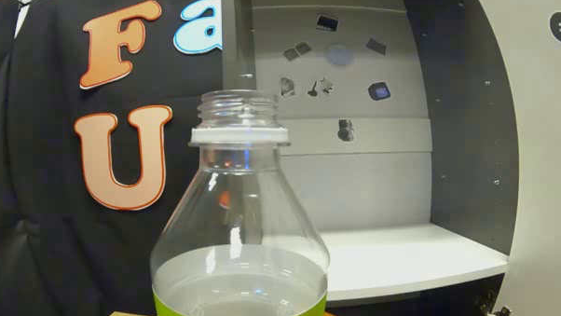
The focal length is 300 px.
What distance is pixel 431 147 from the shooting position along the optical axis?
578 mm

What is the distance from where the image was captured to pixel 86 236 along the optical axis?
2.437 ft

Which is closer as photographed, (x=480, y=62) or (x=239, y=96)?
(x=239, y=96)

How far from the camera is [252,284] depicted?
0.265ft

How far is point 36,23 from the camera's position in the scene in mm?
748

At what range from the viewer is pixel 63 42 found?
0.766m

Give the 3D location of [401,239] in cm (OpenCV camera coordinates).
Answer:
(21.7, 15.6, 47.8)

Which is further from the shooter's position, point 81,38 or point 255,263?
point 81,38

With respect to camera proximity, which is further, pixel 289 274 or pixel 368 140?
pixel 368 140

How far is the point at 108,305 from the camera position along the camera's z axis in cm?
74.9

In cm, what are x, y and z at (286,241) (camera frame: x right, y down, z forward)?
(0.2, 3.0, 9.2)

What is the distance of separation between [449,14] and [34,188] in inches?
47.76

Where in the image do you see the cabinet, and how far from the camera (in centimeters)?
(464, 120), 45.6 centimeters

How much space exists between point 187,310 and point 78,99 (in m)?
0.935

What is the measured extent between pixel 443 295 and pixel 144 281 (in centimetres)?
78.9

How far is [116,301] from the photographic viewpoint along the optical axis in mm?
738

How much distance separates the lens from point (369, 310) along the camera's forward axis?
0.529 m

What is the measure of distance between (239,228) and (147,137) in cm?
74.3

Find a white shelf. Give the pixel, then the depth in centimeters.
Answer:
[409,262], 35.9 centimeters
